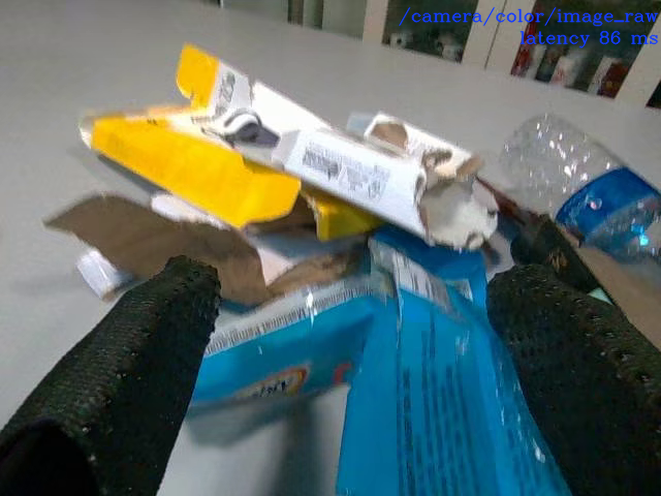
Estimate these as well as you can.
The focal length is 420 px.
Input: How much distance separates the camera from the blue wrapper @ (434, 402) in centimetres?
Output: I'd estimate 9.6 cm.
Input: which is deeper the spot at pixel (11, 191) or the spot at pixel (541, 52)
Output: The more distant is the spot at pixel (541, 52).
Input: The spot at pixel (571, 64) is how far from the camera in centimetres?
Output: 104.2 cm.
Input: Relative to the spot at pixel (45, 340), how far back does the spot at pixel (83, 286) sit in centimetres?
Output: About 2.5 cm.
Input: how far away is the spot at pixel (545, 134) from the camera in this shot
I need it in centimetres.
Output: I'd estimate 22.9 cm.
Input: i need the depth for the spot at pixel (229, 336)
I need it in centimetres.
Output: The depth is 13.0 cm.
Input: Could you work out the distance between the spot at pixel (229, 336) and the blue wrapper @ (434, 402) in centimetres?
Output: Around 6.6 cm.
